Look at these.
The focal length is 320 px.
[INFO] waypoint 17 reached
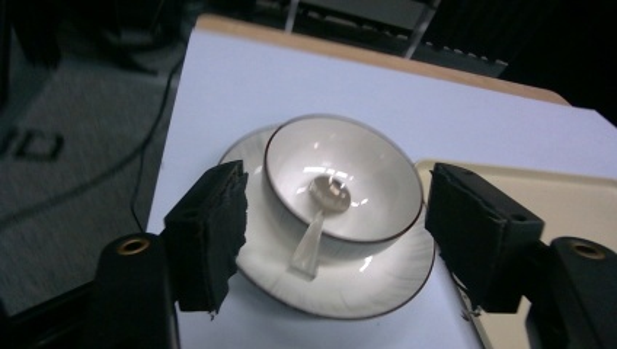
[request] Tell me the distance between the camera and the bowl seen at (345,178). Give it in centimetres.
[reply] 26.6 centimeters
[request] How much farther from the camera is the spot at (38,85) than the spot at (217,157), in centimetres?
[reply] 84.4 centimeters
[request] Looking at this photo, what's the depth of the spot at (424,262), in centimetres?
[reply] 23.8 centimeters
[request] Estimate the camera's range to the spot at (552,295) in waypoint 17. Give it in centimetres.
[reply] 6.2 centimeters
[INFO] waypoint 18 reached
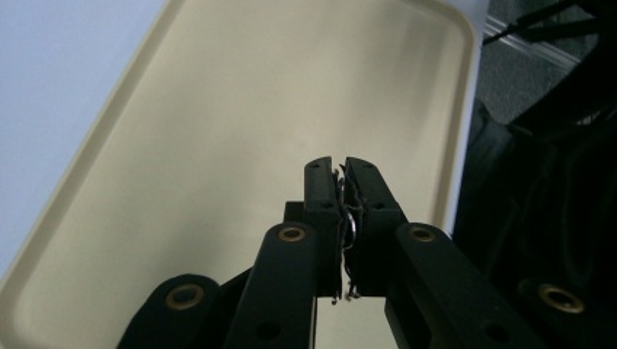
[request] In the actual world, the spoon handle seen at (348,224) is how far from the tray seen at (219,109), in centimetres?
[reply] 19.2 centimeters
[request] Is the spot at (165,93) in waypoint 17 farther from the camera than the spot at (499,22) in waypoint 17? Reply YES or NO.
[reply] NO
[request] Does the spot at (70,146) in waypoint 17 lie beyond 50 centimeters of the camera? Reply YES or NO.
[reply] YES
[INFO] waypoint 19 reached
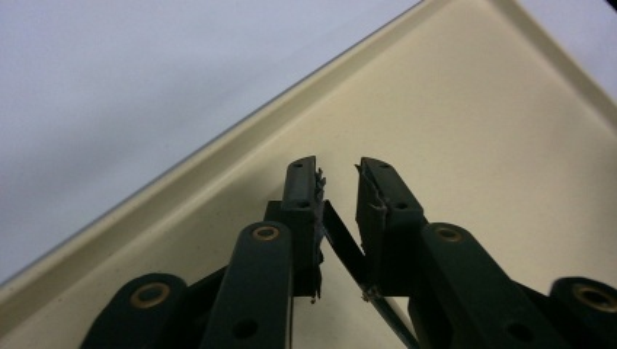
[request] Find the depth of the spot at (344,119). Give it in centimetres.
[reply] 14.7 centimeters
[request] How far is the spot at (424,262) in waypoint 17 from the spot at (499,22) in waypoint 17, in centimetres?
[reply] 272.0 centimeters
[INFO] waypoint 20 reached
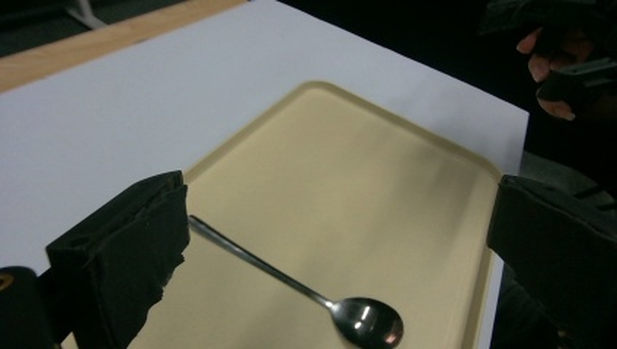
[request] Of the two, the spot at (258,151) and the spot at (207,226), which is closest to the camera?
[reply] the spot at (207,226)
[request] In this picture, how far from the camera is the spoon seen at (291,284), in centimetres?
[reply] 23.8 centimeters
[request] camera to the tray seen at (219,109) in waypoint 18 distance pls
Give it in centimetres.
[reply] 24.7 centimeters
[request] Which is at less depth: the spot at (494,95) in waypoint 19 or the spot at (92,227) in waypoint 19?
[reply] the spot at (92,227) in waypoint 19
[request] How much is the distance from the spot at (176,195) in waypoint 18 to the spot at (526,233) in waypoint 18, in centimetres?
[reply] 29.7 centimeters
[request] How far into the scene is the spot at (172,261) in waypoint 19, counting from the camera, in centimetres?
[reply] 10.1 centimeters
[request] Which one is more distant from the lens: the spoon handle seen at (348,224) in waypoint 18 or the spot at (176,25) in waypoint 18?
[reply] the spot at (176,25) in waypoint 18
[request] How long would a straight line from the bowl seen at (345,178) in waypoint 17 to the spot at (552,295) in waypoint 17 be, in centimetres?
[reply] 20.5 centimeters
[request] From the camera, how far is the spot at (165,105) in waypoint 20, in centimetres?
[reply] 35.1 centimeters
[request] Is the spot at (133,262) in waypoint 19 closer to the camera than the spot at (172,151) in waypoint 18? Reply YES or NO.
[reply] YES
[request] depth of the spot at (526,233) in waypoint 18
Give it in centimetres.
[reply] 28.2 centimeters
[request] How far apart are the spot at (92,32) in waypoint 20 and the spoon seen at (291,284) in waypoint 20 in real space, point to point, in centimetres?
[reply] 47.1 centimeters
